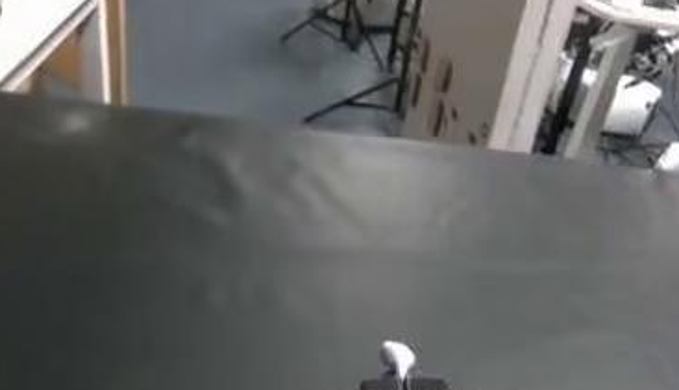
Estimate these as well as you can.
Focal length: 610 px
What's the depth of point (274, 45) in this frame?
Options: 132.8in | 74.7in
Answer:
132.8in
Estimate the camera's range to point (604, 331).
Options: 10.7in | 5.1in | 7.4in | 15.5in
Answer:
15.5in
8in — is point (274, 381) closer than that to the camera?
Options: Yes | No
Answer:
No
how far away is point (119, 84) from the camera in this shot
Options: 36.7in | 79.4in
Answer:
79.4in
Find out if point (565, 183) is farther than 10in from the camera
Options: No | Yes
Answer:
Yes
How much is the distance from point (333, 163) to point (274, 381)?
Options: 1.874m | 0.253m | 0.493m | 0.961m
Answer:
0.253m
